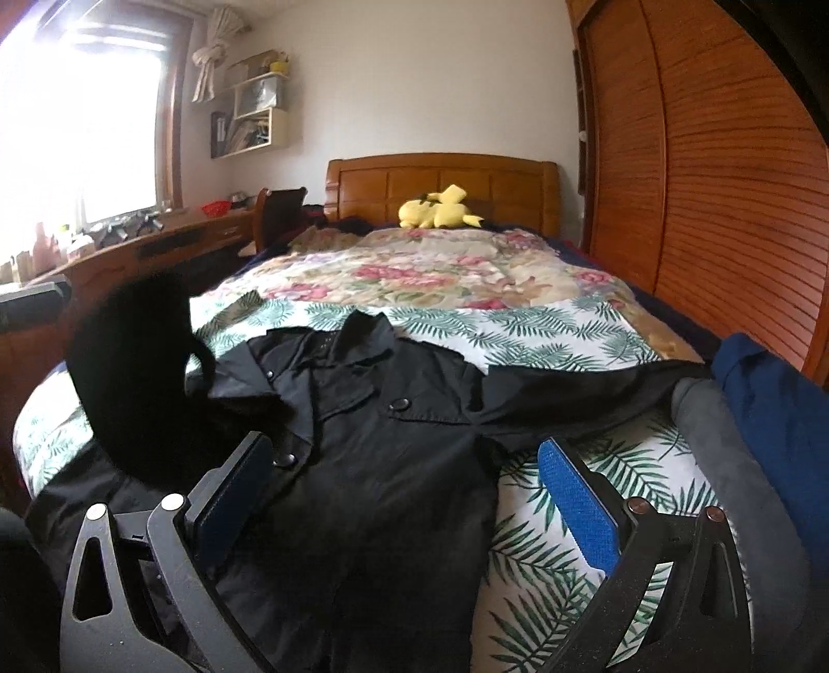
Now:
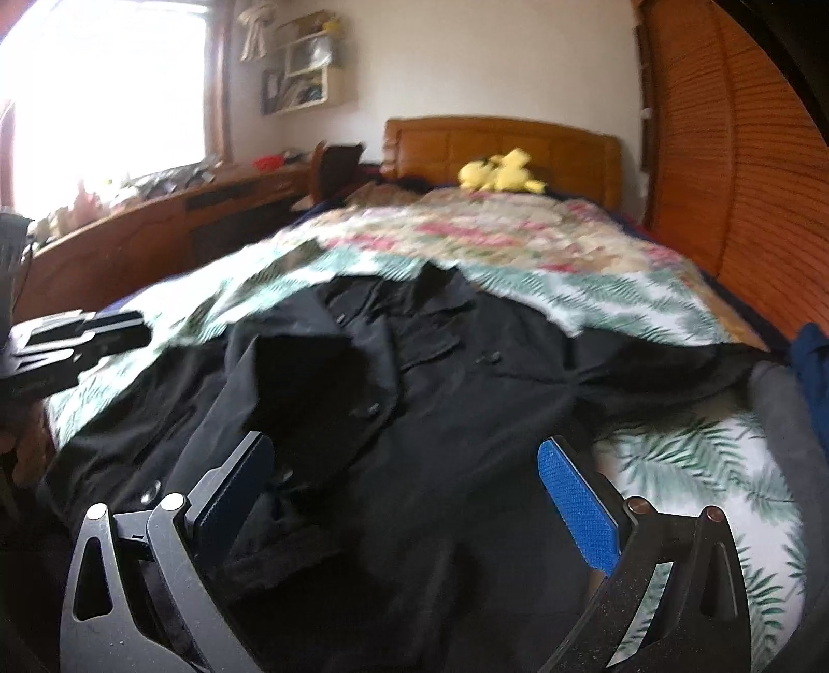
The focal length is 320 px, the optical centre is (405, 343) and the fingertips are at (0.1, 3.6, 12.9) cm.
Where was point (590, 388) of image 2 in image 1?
[493, 427]
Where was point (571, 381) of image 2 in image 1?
[474, 422]
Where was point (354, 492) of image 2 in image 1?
[269, 531]
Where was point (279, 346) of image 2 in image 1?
[216, 400]
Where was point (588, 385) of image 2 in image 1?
[490, 425]
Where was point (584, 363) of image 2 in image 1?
[488, 403]
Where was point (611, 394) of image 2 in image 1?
[511, 432]
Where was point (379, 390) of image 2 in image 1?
[299, 440]
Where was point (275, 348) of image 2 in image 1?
[213, 403]
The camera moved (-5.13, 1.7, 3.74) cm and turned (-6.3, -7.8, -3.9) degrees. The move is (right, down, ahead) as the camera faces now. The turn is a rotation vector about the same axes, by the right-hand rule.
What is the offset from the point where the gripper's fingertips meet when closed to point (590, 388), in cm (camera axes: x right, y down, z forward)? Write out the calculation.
Same point in image 1: (493, 427)
Lens distortion: too large to triangulate
Depth by eye: about 27.2 cm
Right of the camera: about 18.1 cm
Down from the camera: about 4.4 cm
Offset = (right, down, depth) - fingertips = (18.1, 4.4, 27.2) - (0.1, 3.6, 12.9) = (18.0, 0.8, 14.3) cm
Between the fingers? no
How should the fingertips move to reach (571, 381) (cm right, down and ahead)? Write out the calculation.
Same point in image 1: (474, 422)
Lens distortion: too large to triangulate
Depth by eye: about 28.7 cm
Right of the camera: about 16.6 cm
Down from the camera: about 3.7 cm
Offset = (right, down, depth) - fingertips = (16.6, 3.7, 28.7) - (0.1, 3.6, 12.9) = (16.5, 0.1, 15.8) cm
Between the fingers? no
